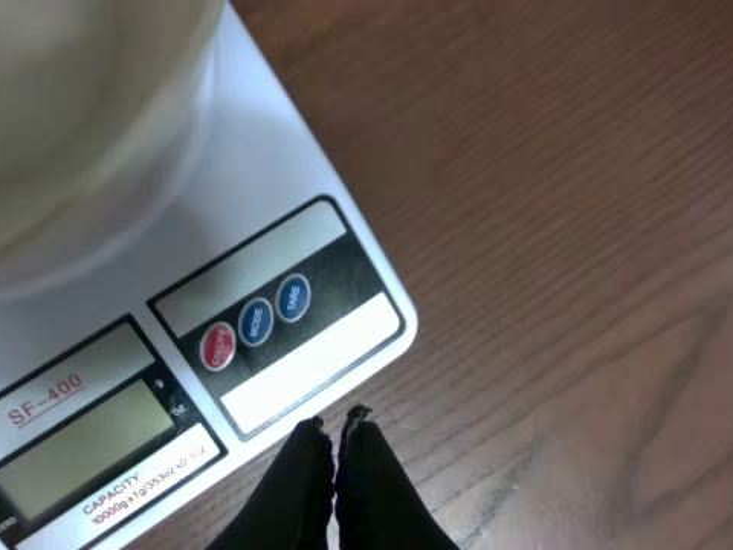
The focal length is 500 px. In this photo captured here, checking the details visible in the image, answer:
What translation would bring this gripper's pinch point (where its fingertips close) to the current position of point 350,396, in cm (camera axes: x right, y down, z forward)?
(0.0, 1.1, 8.8)

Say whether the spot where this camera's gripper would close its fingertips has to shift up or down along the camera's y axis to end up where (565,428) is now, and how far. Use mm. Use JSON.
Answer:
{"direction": "down", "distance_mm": 27}

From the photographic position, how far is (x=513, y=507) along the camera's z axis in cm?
19.5

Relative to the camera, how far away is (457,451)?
0.627 feet

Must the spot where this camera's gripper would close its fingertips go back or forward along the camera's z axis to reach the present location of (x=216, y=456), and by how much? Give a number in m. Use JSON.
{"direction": "forward", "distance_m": 0.063}

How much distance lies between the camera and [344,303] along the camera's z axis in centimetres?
16.6

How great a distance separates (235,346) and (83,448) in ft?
0.180

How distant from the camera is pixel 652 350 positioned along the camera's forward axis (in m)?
0.212

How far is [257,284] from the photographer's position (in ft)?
0.516

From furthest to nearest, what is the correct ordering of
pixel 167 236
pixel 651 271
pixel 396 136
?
pixel 651 271 > pixel 396 136 > pixel 167 236

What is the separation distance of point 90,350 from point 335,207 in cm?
8.7

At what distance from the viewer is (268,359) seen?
0.526 feet

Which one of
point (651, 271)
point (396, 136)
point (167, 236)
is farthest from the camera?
point (651, 271)

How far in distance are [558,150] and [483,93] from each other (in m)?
0.039

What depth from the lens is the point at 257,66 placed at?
15.9 centimetres

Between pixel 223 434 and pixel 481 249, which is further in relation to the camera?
pixel 481 249

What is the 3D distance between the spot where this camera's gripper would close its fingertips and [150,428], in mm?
84

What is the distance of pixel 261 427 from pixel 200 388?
0.024 meters

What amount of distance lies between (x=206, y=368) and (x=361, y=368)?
5.1cm

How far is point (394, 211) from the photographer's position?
189mm

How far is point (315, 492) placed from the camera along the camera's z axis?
0.073 metres

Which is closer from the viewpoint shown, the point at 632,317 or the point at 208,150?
the point at 208,150

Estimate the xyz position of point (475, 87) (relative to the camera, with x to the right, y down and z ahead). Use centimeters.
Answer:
(4.3, -7.4, 19.9)

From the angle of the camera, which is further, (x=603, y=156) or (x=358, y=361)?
(x=603, y=156)

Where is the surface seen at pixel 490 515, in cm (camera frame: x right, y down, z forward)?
(4.8, 9.3, 19.3)

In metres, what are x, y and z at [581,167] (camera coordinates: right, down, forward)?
(0.088, -0.044, 0.208)

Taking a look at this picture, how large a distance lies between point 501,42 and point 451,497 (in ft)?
0.591
